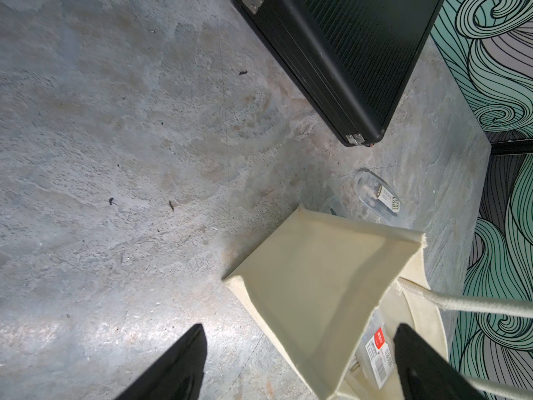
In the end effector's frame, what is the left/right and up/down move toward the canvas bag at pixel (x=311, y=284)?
You'd move 1.0 cm right and 4.7 cm down.

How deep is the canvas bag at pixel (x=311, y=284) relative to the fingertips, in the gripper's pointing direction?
7.1 cm or so.

